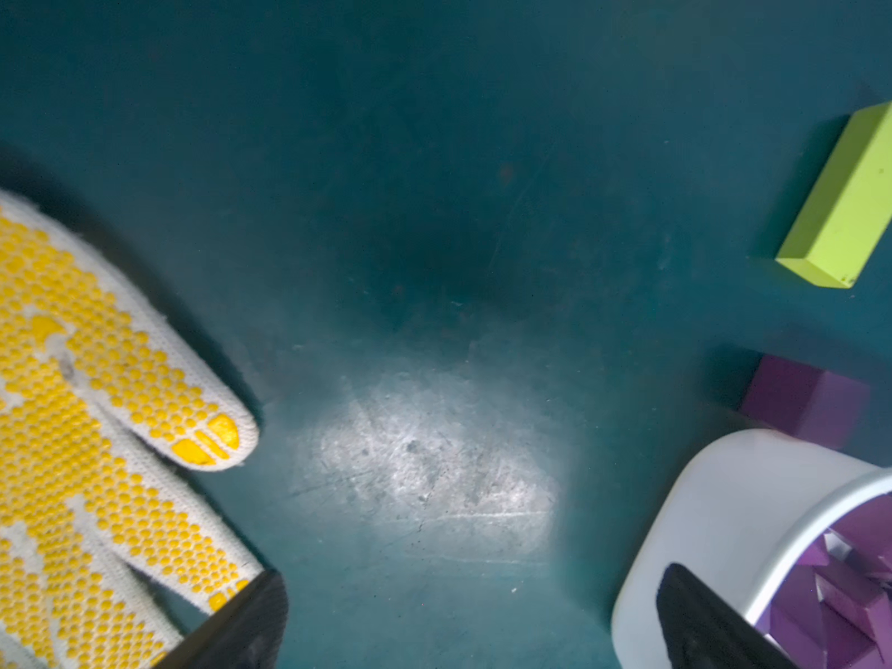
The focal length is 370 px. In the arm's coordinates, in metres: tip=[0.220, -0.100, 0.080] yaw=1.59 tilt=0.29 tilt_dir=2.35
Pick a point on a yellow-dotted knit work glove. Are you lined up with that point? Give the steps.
Yellow-dotted knit work glove: pixel (59, 377)
Where the gripper would land: (437, 442)
Offset right in the picture ~ -0.124 m
Offset up in the picture ~ 0.038 m
Picture right, in the arm's axes = (cos(yaw), sin(yaw)) = (cos(1.59), sin(1.59)) = (-0.019, 1.000)
Picture up, in the arm's axes = (-sin(yaw), cos(yaw)) = (-1.000, -0.019)
Move = offset right * picture right + offset up * picture up = -0.124 * (-0.019, 1.000) + 0.038 * (-1.000, -0.019) = (-0.036, -0.125) m
New position = tip + move = (0.220, -0.100) + (-0.036, -0.125) = (0.184, -0.225) m
Distance to move = sqrt((-0.036)**2 + (-0.125)**2) = 0.130 m
Lined up (within 0.02 m)? 0.130 >= 0.02, so no
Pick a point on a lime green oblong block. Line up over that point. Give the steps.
Lime green oblong block: pixel (858, 197)
Where the gripper would land: (437, 442)
Offset right in the picture ~ 0.168 m
Offset up in the picture ~ 0.092 m
Picture right, in the arm's axes = (cos(yaw), sin(yaw)) = (cos(1.59), sin(1.59)) = (-0.019, 1.000)
Picture up, in the arm's axes = (-sin(yaw), cos(yaw)) = (-1.000, -0.019)
Move = offset right * picture right + offset up * picture up = 0.168 * (-0.019, 1.000) + 0.092 * (-1.000, -0.019) = (-0.095, 0.166) m
New position = tip + move = (0.220, -0.100) + (-0.095, 0.166) = (0.125, 0.066) m
Distance to move = sqrt((-0.095)**2 + 0.166**2) = 0.191 m
Already lined up (within 0.02 m)? 0.191 >= 0.02, so no
